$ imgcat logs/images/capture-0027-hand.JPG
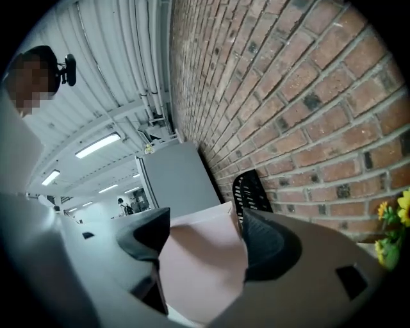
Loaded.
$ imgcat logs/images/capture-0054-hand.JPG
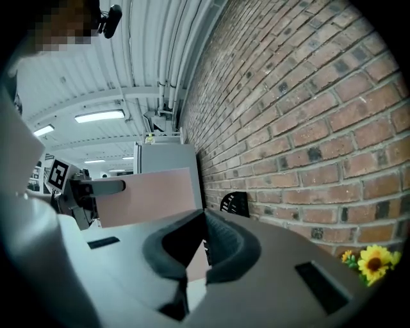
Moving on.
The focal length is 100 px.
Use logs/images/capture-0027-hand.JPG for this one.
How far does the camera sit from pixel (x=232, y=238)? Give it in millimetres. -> 72
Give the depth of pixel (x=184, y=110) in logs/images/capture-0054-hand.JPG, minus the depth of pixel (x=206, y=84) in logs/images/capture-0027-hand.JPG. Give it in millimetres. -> 1149
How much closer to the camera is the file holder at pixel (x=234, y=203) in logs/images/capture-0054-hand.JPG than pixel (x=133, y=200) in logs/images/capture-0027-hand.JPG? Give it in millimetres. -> 3217
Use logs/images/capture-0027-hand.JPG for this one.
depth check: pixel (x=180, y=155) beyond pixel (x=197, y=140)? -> no
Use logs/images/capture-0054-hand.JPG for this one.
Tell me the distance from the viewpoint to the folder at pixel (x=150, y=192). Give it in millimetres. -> 193
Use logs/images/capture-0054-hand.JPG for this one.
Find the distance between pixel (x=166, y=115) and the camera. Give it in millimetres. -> 1896
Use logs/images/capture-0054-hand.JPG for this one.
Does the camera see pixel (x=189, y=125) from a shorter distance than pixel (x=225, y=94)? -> no
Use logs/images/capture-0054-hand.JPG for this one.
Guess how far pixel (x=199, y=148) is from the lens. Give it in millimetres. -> 997
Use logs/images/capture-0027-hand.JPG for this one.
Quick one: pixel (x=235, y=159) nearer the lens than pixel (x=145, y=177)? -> yes
